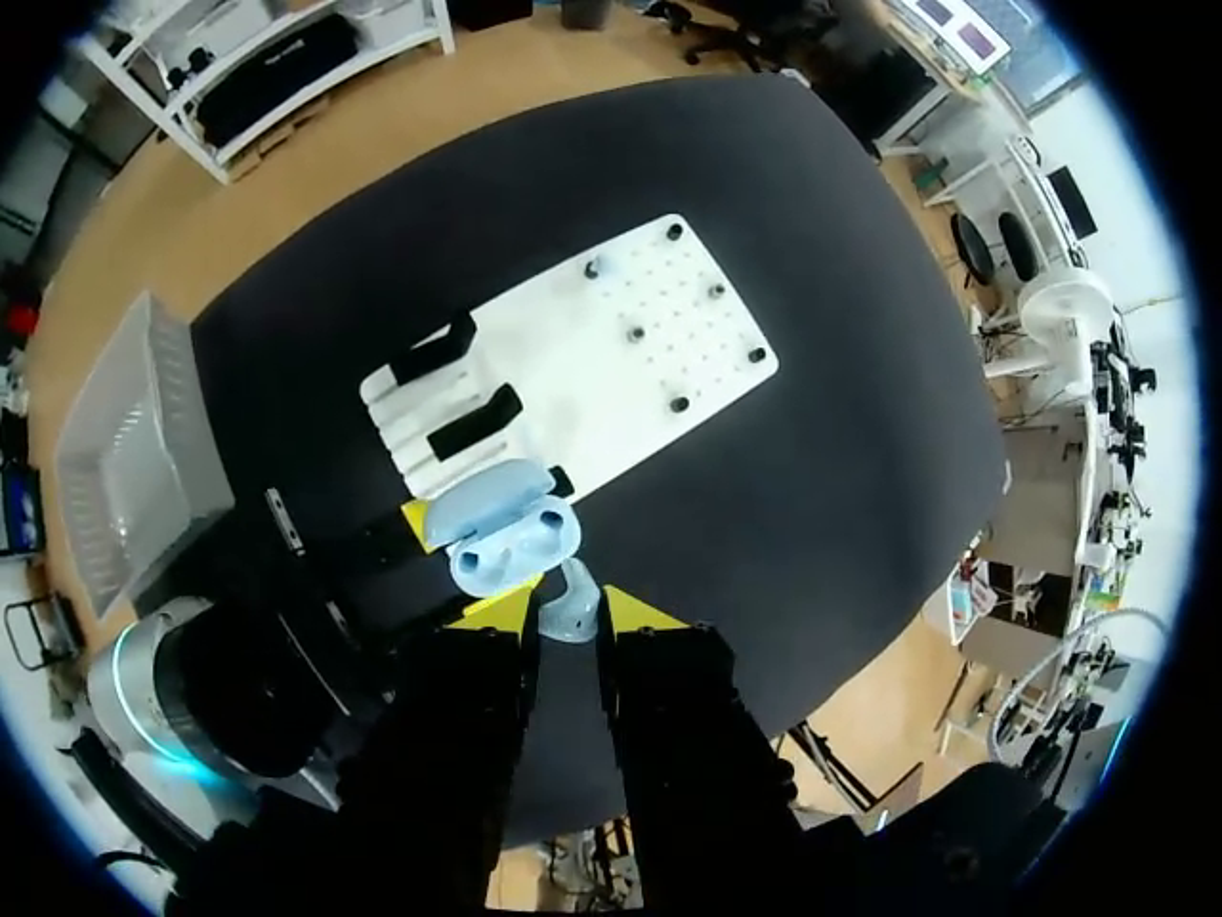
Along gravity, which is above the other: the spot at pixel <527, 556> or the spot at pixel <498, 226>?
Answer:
The spot at pixel <527, 556>
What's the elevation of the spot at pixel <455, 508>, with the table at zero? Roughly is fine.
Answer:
Approx. 159 mm
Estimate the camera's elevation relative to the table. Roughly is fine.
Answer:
Approx. 289 mm
